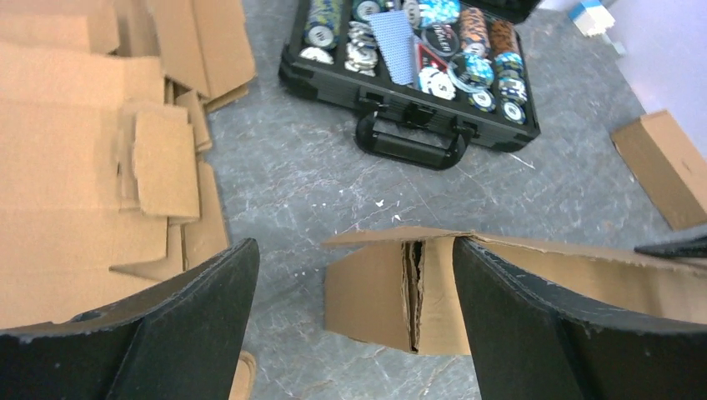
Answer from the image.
Q: Tell me which is closer to the gripper's fingertips, the poker chip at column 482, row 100 or the black case at column 318, row 81.
A: the black case
Q: Against the poker chip, is the box at column 391, row 297 down or up in the picture?
A: down
Q: If only the box at column 391, row 297 can move, must it move right to line up with the gripper?
A: no
